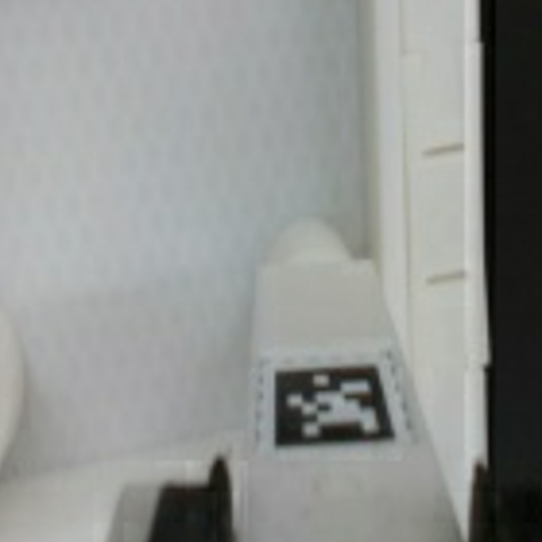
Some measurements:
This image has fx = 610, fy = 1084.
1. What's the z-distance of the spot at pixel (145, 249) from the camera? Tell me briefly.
18.5 centimetres, roughly.
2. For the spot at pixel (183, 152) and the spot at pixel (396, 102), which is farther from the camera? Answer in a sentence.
It's the spot at pixel (183, 152).
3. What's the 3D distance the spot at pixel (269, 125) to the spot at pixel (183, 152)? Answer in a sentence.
The distance is about 2.5 centimetres.
